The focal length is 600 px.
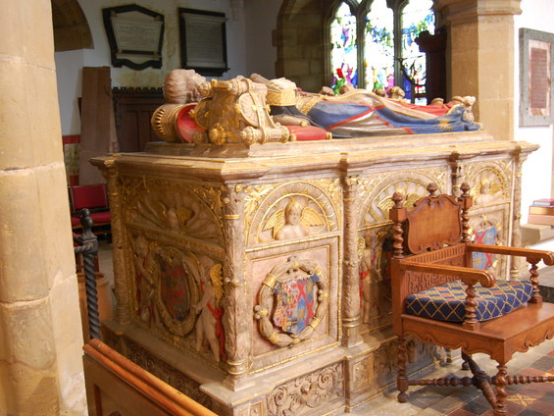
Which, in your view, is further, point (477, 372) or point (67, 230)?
point (477, 372)

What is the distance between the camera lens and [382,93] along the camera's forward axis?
4385 mm

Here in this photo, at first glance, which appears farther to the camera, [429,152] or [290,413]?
[429,152]

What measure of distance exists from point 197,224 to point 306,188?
1.83 feet

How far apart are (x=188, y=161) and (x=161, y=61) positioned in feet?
18.9

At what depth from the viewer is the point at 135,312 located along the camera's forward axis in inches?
143

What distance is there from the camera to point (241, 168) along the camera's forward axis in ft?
8.36

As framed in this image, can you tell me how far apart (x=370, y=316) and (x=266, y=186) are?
1.08 metres

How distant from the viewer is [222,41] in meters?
8.90

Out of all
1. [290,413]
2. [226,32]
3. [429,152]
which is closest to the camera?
[290,413]

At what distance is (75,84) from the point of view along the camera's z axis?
743cm

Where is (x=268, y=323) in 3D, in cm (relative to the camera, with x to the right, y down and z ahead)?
(-4, 55, 288)

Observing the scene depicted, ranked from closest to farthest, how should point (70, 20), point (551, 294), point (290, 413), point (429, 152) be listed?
1. point (290, 413)
2. point (429, 152)
3. point (551, 294)
4. point (70, 20)

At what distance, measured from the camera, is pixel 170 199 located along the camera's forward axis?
310cm

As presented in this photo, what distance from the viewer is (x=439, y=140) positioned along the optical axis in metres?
3.80

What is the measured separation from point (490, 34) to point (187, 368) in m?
3.66

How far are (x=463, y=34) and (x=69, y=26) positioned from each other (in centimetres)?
489

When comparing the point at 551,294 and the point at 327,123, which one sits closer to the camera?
the point at 327,123

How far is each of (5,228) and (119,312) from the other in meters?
2.20

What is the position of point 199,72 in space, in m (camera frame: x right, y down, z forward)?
(-1.12, -1.96, 8.66)

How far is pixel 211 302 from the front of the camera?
9.47 feet

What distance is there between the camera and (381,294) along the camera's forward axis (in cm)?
341

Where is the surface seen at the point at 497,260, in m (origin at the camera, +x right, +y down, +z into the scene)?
(1.56, 0.37, 4.19)
